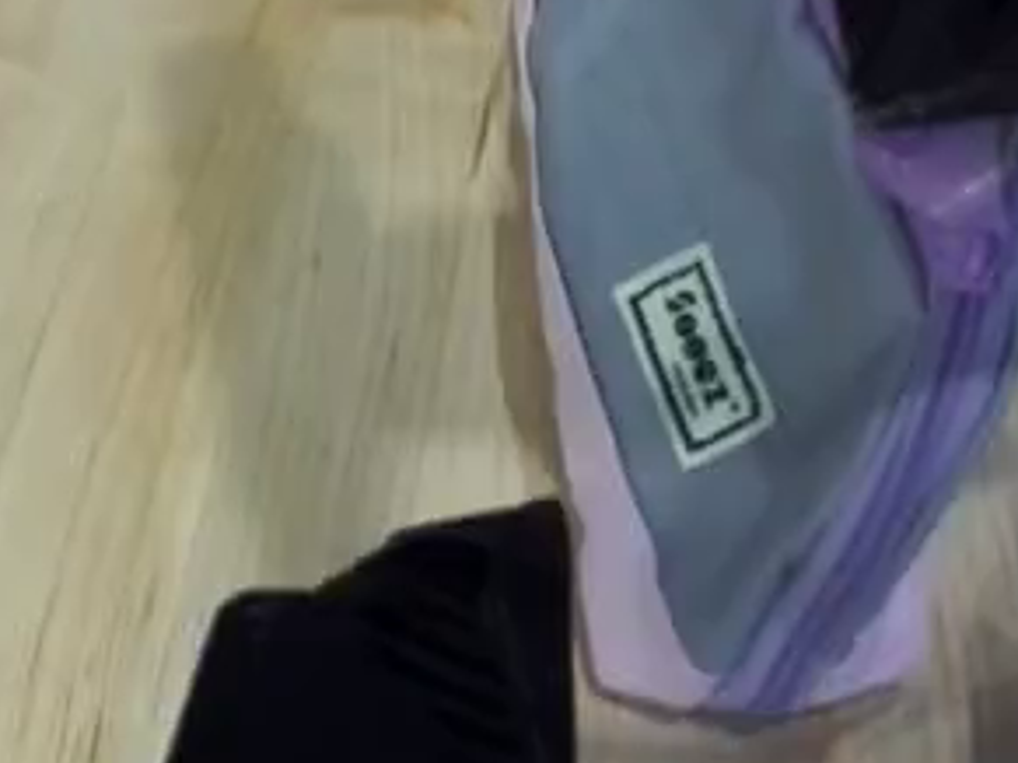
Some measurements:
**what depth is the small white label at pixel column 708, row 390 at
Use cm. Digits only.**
23.7

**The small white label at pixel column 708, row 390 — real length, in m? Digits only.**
0.040

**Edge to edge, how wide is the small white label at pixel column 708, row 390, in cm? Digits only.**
1.9

